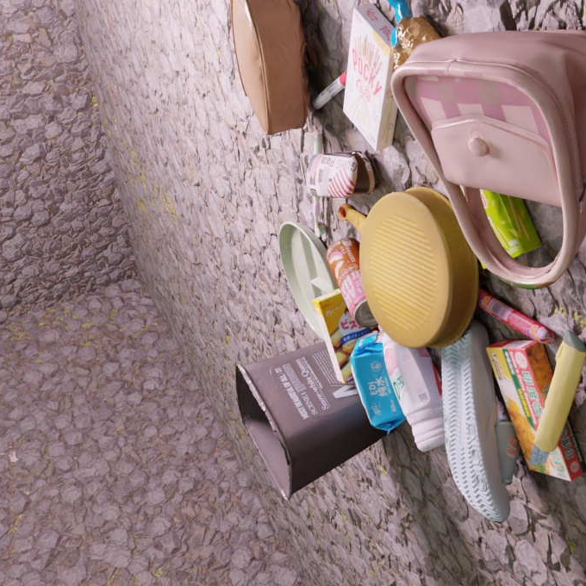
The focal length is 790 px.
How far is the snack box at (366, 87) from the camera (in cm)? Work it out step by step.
Edges: (372, 4), (372, 149)
Real size ~ 17.4 cm
Apparent size = 149 - 4 = 145 px
Distance = focal length * real size / apparent size = 790 * 17.4 / 145 = 94.8 cm
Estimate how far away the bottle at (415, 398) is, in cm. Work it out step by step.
Edges: (380, 330), (426, 452)
Real size ~ 18.2 cm
Apparent size = sqrt((426 - 380)**2 + (452 - 330)**2) = 130 px
Distance = focal length * real size / apparent size = 790 * 18.2 / 130 = 110.6 cm
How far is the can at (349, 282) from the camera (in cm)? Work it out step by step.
Edges: (342, 238), (362, 327)
Real size ~ 13.1 cm
Apparent size = sqrt((362 - 342)**2 + (327 - 238)**2) = 91 px
Distance = focal length * real size / apparent size = 790 * 13.1 / 91 = 113.7 cm
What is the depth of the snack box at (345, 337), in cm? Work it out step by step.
Edges: (324, 294), (353, 383)
Real size ~ 14.6 cm
Apparent size = sqrt((353 - 324)**2 + (383 - 294)**2) = 94 px
Distance = focal length * real size / apparent size = 790 * 14.6 / 94 = 122.7 cm
